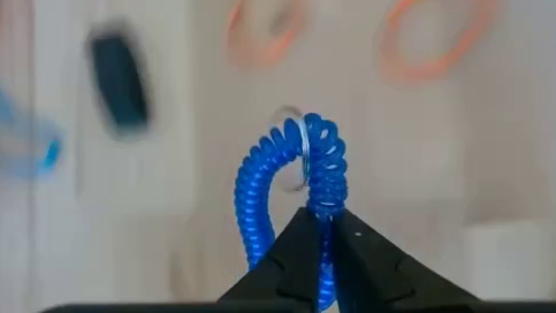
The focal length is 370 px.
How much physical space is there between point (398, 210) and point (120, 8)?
197 mm

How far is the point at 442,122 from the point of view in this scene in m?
0.199

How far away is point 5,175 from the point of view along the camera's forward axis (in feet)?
0.718

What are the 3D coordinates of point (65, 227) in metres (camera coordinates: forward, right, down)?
(0.212, -0.119, 0.040)

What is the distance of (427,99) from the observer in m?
0.201

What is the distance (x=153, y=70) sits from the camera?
8.54 inches

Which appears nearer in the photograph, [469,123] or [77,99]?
[469,123]

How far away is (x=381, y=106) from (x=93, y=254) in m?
0.179

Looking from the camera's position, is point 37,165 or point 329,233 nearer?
point 329,233

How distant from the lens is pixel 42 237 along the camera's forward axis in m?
0.213

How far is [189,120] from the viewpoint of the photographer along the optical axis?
0.695 ft

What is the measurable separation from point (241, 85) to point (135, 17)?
7.6 cm

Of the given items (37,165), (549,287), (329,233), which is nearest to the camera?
(329,233)

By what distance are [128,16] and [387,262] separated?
213 millimetres

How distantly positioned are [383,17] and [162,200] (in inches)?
6.31

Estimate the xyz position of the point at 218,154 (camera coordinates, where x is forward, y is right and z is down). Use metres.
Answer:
(0.208, -0.033, -0.001)

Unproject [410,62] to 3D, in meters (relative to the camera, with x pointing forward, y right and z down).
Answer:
(0.204, 0.073, -0.052)

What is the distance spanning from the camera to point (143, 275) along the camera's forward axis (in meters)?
0.206

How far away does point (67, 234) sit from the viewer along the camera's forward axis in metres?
0.212

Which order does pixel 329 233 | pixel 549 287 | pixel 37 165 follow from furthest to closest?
pixel 37 165, pixel 549 287, pixel 329 233

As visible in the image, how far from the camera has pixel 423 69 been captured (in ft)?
0.665

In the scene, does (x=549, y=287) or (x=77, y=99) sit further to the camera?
(x=77, y=99)

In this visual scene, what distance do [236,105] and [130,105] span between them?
2.19 inches
